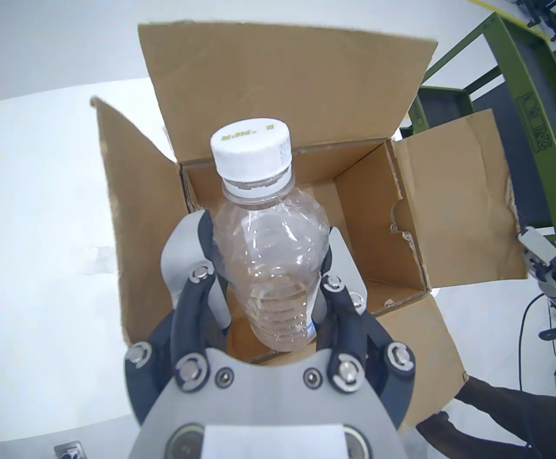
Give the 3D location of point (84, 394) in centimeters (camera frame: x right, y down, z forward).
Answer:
(-30.4, 26.4, 30.6)

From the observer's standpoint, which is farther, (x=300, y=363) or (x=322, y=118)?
(x=322, y=118)

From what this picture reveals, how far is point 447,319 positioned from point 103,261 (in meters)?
1.736

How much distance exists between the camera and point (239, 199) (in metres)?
0.095

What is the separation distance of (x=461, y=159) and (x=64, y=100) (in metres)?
0.661

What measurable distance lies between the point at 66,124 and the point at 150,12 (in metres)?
1.259

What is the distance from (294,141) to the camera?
26.1 cm

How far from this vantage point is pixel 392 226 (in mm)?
328

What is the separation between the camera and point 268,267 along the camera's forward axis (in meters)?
0.097

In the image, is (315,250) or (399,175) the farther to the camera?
(399,175)

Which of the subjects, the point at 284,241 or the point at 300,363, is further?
the point at 284,241

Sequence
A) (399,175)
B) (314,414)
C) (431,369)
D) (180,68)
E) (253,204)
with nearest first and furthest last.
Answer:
(314,414) → (253,204) → (180,68) → (431,369) → (399,175)

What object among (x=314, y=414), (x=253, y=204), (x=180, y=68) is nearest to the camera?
(x=314, y=414)

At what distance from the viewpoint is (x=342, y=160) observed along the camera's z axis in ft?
1.131

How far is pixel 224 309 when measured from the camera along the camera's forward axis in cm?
9.8

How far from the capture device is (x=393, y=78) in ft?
0.751

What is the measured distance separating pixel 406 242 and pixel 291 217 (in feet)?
0.946

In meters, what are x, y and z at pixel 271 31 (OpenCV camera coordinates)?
(0.001, -0.166, 0.162)

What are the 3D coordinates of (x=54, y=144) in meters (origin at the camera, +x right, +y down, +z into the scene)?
(-0.383, -0.155, 0.336)

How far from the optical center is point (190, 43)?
15.3cm

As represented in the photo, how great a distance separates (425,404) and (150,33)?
457 millimetres

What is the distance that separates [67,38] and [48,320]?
1443 mm

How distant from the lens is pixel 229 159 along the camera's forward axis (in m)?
0.083
